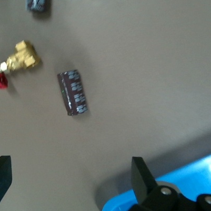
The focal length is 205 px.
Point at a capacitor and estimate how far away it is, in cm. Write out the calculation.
Position in the image: (73, 92)
Edges: (67, 71), (78, 114)
Size in pixels = √((78 − 67)² + (114 − 71)²) = 44 px
Real size ≈ 6.1 cm
Depth = focal length × real size ÷ size in pixels = 205 × 6.1 ÷ 44 = 28.4 cm
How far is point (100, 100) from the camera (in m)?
0.303
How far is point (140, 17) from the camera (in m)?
0.277
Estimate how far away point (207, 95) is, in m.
0.279
